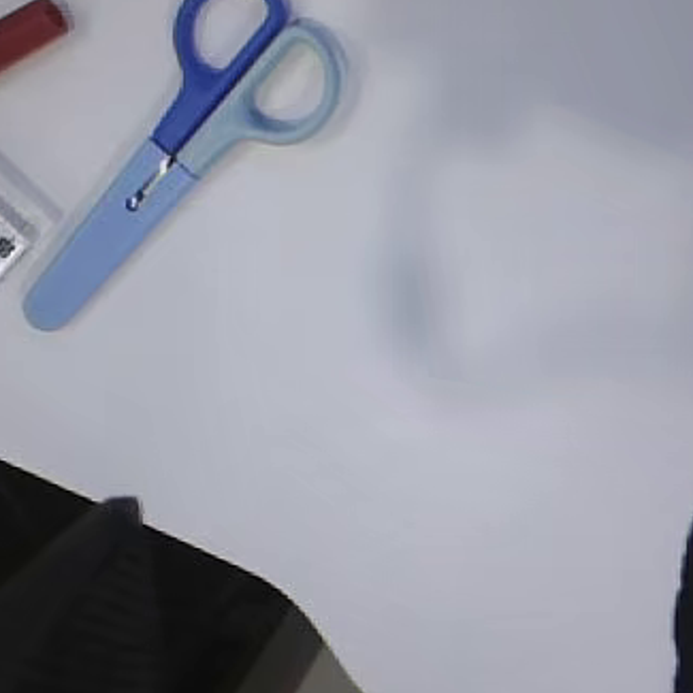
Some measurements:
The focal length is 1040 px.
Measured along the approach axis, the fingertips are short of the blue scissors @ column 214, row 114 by 19 cm.
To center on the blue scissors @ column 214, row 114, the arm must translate left.
